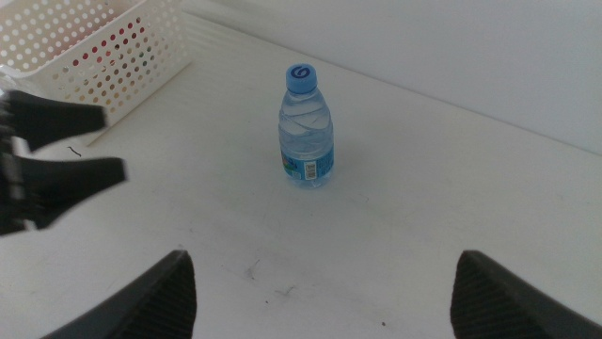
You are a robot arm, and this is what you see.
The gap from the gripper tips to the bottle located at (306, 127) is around 35 cm.
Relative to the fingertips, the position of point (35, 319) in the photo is lower.
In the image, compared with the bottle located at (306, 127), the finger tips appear lower.
